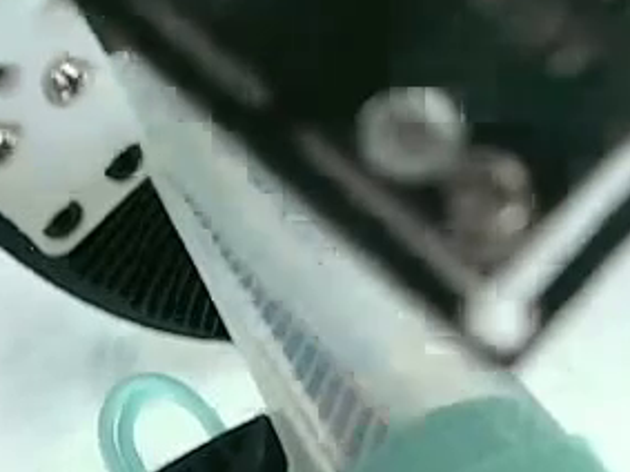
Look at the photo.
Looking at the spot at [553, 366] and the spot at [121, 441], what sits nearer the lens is the spot at [121, 441].
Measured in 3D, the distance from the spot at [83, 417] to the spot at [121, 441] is 1.6 centimeters.
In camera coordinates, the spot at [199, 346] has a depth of 31.4 centimeters.
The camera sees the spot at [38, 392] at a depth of 28.7 centimeters.
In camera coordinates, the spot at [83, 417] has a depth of 29.7 centimeters.
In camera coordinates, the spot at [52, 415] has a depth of 29.1 centimeters.
